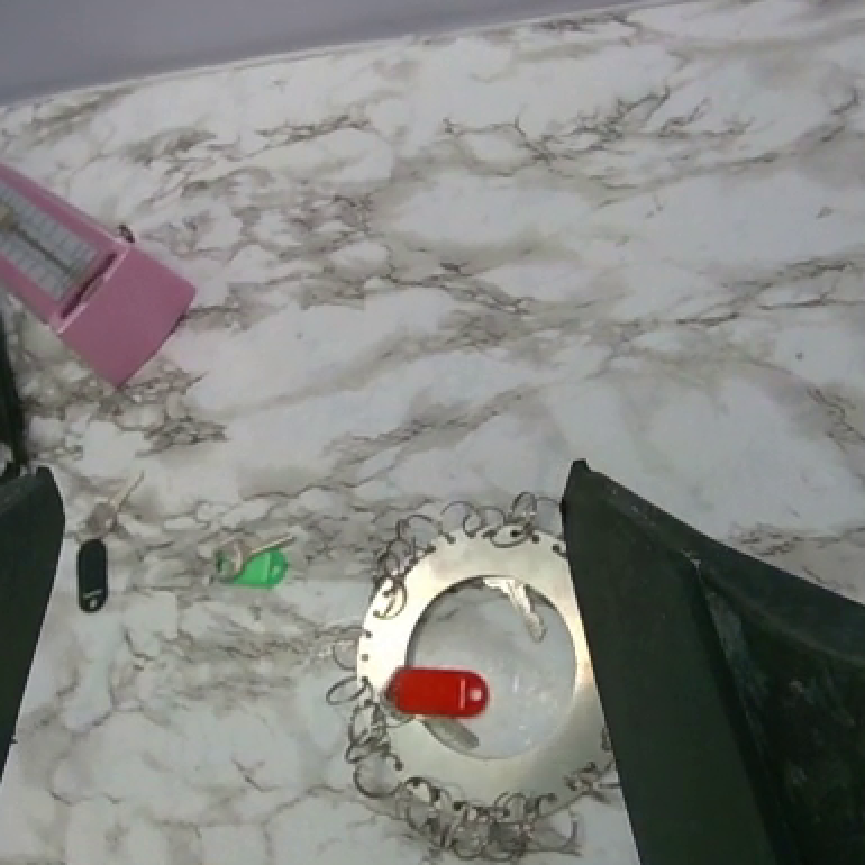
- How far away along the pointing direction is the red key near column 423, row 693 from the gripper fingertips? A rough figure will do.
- The along-axis distance from the fingertips to the red key near column 423, row 693 works out to 3 in.
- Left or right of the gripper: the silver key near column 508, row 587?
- To reach the silver key near column 508, row 587, the hand has to go right.
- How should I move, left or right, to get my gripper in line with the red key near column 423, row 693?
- Relative to the end effector, the red key near column 423, row 693 falls on the right.
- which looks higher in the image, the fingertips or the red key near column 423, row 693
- The fingertips are higher in the image.
